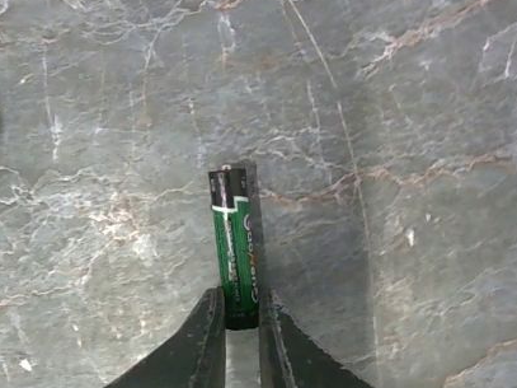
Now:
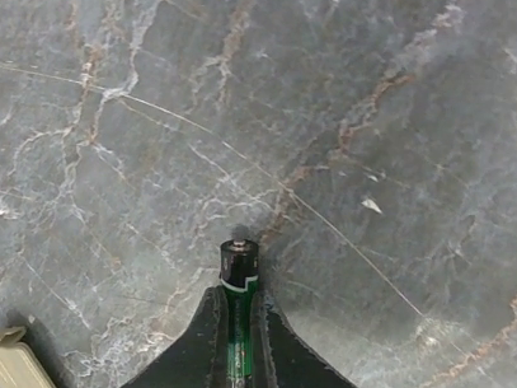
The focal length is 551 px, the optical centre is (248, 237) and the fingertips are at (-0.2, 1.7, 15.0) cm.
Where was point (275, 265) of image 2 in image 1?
[293, 228]
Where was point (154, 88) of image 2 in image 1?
[319, 15]
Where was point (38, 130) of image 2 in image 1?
out of view
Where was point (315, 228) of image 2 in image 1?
[352, 222]
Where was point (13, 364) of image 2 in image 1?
out of view
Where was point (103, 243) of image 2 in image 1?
[148, 97]
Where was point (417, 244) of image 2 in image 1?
[417, 288]
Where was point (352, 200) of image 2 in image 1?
[399, 221]
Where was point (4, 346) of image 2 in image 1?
out of view
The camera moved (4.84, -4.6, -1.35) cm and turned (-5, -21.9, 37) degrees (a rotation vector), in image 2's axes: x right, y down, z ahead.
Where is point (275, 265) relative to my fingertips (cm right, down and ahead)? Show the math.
Match in image 1: (293, 228)
Lens distortion: small
Corrected for the turn = (293, 228) rotated by (5, 21.9, -37) degrees = (475, 79)
Disparity in x = 475 - 275 = 200 px
Pixels from centre = 475 - 248 = 227 px
Depth = (focal length * move right - pixels from centre * move ahead) / disparity = (551 * 4.84 - 227 * (-1.35)) / 200 = (2666.84 - (-306.45)) / 200 = 2973.29 / 200 = 14.9 cm
Right of the camera = (x - centre x) * depth / focal length = (275 - 248) * 14.9 / 551 = 0.7 cm
Down from the camera = (y - centre y) * depth / focal length = (265 - 237) * 14.9 / 551 = 0.8 cm
From the fingertips = (right, down, depth) - fingertips = (0.7, 0.8, 14.9) - (-0.2, 1.7, 15.0) = (0.9, -0.9, -0.1) cm
Would closing now pinch that exact spot? maybe
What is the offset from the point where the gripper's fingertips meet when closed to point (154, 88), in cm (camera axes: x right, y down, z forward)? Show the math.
Match in image 1: (319, 15)
Lens distortion: small
Corrected for the turn = (319, 15) rotated by (5, 21.9, -37) degrees = (354, -128)
Disparity in y = -128 - 88 = -216 px
Pixels from centre = -128 - 237 = -365 px
Depth = (focal length * move down - pixels from centre * move ahead) / disparity = (551 * (-4.6) - (-365) * (-1.35)) / (-216) = (-2534.6 - 492.75) / (-216) = -3027.35 / (-216) = 14.0 cm
Right of the camera = (x - centre x) * depth / focal length = (154 - 248) * 14.0 / 551 = -2.4 cm
Down from the camera = (y - centre y) * depth / focal length = (88 - 237) * 14.0 / 551 = -3.8 cm
From the fingertips = (right, down, depth) - fingertips = (-2.4, -3.8, 14.0) - (-0.2, 1.7, 15.0) = (-2.2, -5.5, -1.0) cm
Would closing now pinch that exact spot? no
